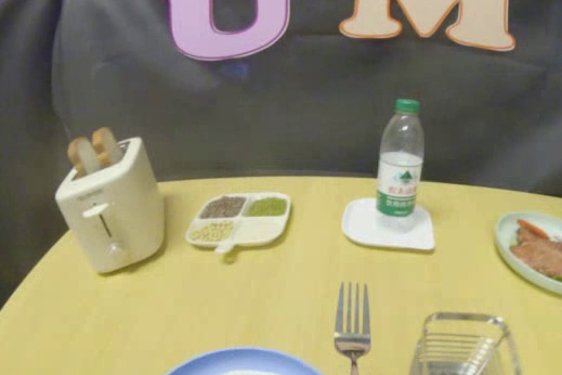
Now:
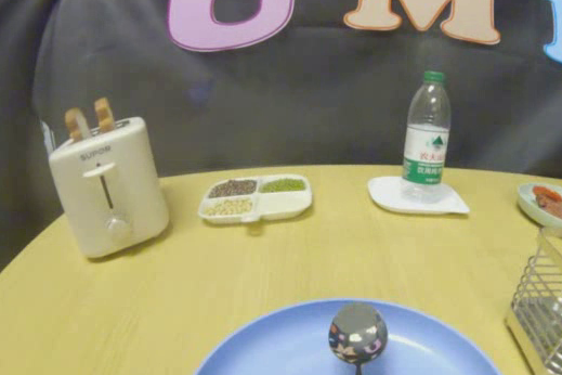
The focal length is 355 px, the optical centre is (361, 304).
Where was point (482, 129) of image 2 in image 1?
[490, 141]
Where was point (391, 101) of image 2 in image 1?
[392, 112]
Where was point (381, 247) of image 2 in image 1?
[331, 285]
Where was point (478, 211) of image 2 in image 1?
[445, 246]
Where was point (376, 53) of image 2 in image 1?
[377, 61]
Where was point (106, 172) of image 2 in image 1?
[102, 212]
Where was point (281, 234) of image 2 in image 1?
[253, 261]
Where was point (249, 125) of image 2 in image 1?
[253, 132]
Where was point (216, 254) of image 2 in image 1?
[193, 280]
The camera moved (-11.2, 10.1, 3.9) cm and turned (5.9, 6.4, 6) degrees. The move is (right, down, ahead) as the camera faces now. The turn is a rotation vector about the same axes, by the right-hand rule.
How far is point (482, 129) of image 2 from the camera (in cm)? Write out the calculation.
Match in image 1: (490, 141)
Lens distortion: too large to triangulate
Estimated depth ≈ 66.0 cm
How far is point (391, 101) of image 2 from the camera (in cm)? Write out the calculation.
Match in image 1: (392, 112)
Lens distortion: too large to triangulate
Estimated depth ≈ 60.9 cm
